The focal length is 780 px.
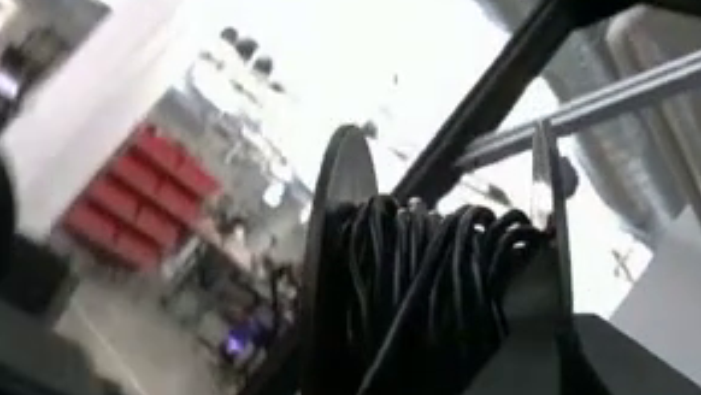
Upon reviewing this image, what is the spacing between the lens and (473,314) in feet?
0.375

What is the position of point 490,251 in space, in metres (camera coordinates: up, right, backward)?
(-0.008, 0.022, -0.117)

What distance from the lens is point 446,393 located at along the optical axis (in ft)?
0.374

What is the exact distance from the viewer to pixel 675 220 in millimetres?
3529

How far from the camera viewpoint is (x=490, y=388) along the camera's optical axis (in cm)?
7.7

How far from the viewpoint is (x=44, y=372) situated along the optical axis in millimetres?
192

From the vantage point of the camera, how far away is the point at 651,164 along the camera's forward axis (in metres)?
3.555

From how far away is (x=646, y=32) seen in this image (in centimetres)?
250.8

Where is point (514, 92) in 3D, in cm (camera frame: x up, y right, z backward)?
(9.2, 14.6, -67.8)

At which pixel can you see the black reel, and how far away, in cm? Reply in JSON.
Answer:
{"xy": [403, 314], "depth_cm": 11.6}

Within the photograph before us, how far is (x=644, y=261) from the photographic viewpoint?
11.914ft
